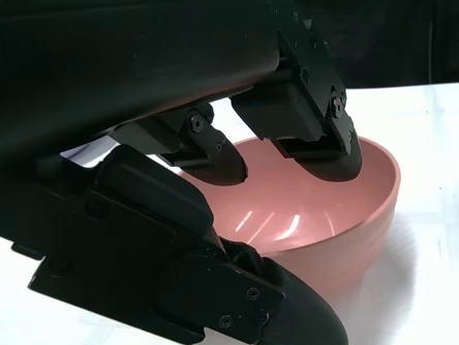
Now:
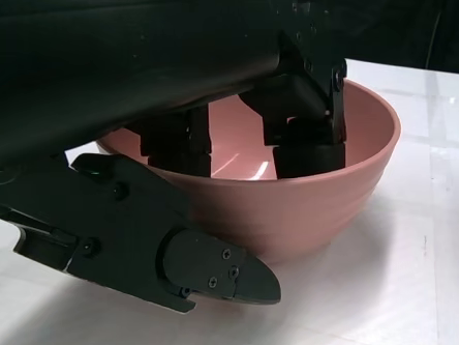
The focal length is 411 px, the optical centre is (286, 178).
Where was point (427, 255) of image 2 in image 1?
[443, 255]
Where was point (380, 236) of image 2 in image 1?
[402, 246]
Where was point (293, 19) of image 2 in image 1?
on the gripper
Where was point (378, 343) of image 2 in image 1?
[410, 331]
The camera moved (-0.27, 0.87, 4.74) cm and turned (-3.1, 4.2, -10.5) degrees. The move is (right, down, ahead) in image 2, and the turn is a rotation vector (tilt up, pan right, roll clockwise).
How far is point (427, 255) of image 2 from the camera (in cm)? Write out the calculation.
Match in image 1: (443, 255)
Lens distortion: small
With the camera's turn undone = (443, 255) rotated by (3.1, -4.2, 10.5) degrees = (394, 254)
Parallax in x = 394 - 427 = -33 px
Pixels from centre = 394 - 286 = 108 px
Depth = (focal length * move right - pixels from centre * move ahead) / parallax = (411 * (-0.27) - 108 * 4.74) / (-33) = (-110.97 - 511.92) / (-33) = -622.89 / (-33) = 18.9 cm
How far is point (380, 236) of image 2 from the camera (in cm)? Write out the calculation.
Match in image 1: (402, 246)
Lens distortion: small
With the camera's turn undone = (402, 246) rotated by (3.1, -4.2, 10.5) degrees = (358, 239)
Parallax in x = 358 - 380 = -22 px
Pixels from centre = 358 - 286 = 72 px
Depth = (focal length * move right - pixels from centre * move ahead) / parallax = (411 * (-0.27) - 72 * 4.74) / (-22) = (-110.97 - 341.28) / (-22) = -452.25 / (-22) = 20.6 cm
